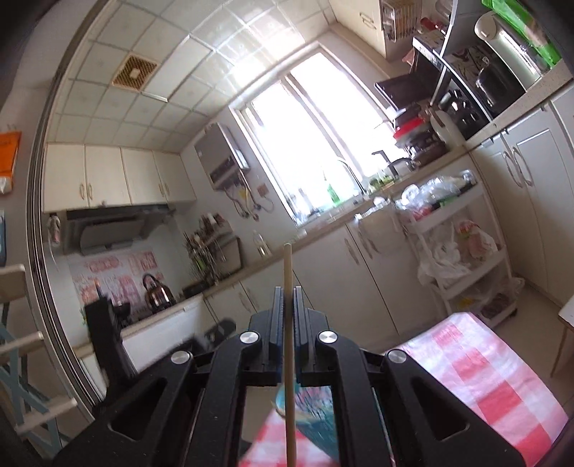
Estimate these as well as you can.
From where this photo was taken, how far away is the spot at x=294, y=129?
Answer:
approximately 173.6 cm
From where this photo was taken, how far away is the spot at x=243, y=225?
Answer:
approximately 190.3 cm
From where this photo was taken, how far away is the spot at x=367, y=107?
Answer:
approximately 145.0 cm
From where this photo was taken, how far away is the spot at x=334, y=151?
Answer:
approximately 161.2 cm
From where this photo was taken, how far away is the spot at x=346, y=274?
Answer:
approximately 107.5 cm
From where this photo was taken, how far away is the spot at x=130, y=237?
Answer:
approximately 160.3 cm
